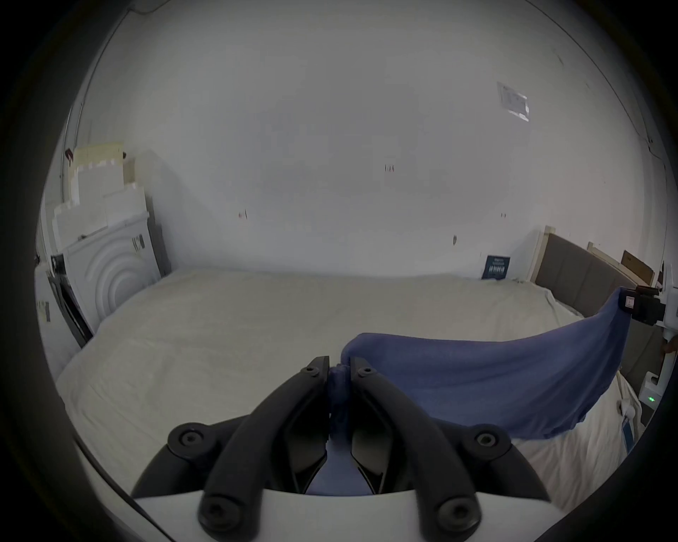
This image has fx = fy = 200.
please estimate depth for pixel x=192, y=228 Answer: ~0.875 meters
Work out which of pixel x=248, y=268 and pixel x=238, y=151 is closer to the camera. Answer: Pixel x=238, y=151
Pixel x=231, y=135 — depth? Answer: ~0.679 meters
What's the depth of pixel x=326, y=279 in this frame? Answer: ~0.821 meters
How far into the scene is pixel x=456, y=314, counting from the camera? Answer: ~0.587 meters
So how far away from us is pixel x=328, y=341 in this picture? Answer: ~0.494 meters
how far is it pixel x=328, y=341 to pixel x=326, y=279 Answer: ~0.360 meters
